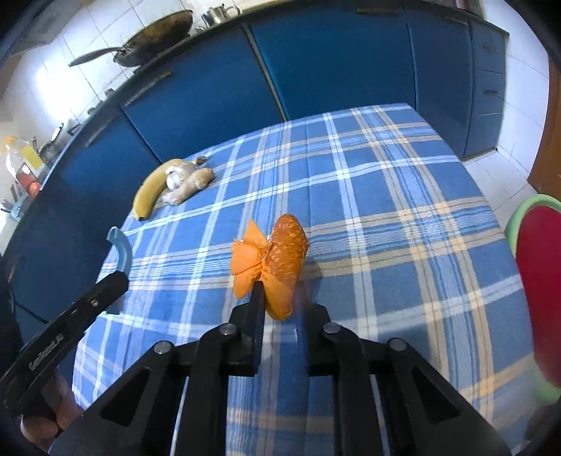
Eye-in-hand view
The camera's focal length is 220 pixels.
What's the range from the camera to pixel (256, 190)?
approx. 9.8 inches
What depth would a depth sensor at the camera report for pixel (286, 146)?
approx. 11.1 inches
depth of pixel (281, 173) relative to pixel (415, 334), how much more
approx. 5.6 inches
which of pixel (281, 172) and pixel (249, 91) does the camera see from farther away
pixel (249, 91)
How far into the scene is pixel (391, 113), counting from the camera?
approx. 10.3 inches
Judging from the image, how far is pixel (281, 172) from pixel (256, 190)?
approx. 1.4 inches
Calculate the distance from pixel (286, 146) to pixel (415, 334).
approx. 10.5 inches
